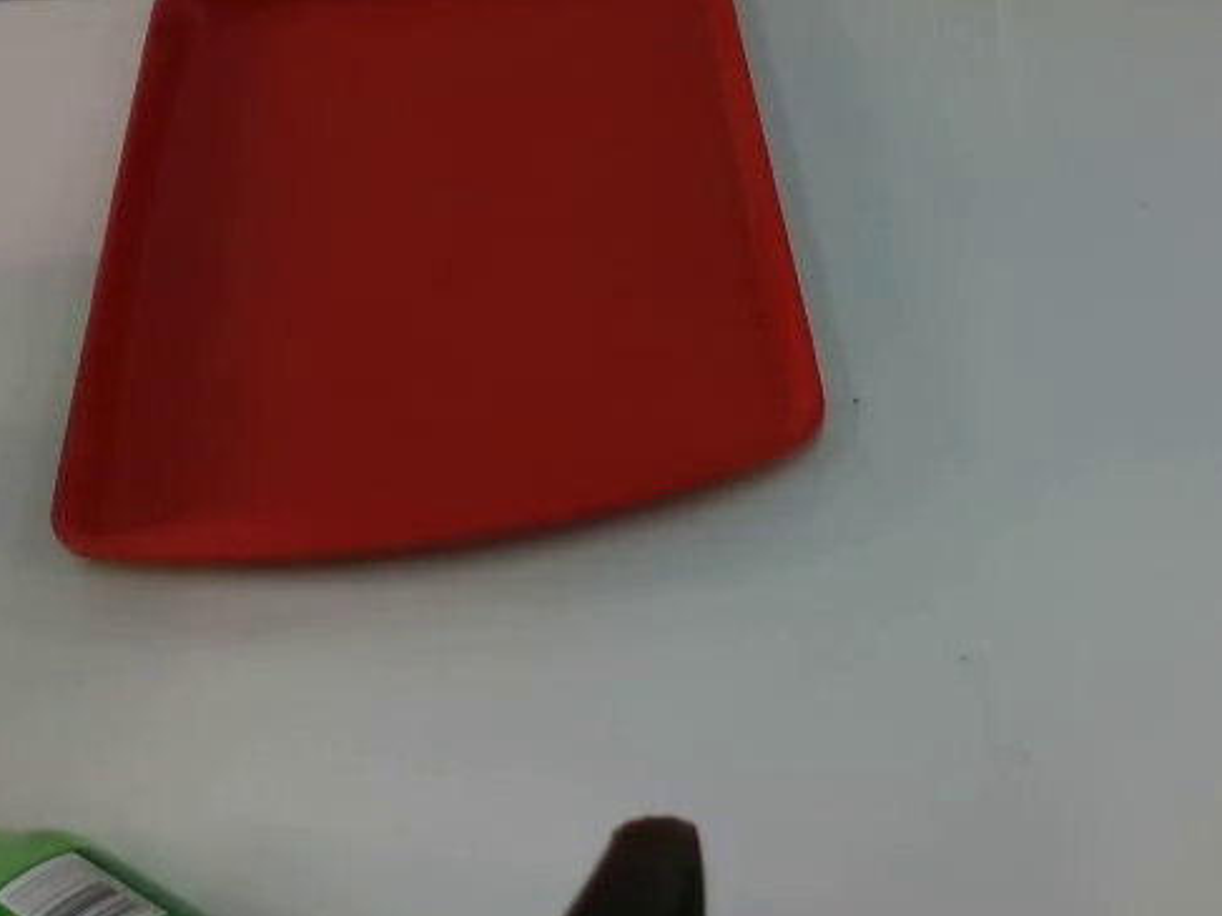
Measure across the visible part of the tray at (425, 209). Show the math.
Actual size ≈ 25.7 cm
Opposite edges: (98, 269), (770, 166)
Apparent size = √((770 − 98)² + (269 − 166)²) = 680 px
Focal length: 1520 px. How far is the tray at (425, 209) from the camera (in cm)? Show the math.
Distance from the camera = focal length × actual size ÷ apparent size = 1520 × 25.7 ÷ 680 = 57.4 cm
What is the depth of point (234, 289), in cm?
58.3
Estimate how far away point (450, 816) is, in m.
0.43
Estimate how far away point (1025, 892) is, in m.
0.41
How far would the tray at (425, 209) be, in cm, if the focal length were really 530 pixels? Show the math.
Distance from the camera = focal length × actual size ÷ apparent size = 530 × 25.7 ÷ 680 = 20.0 cm
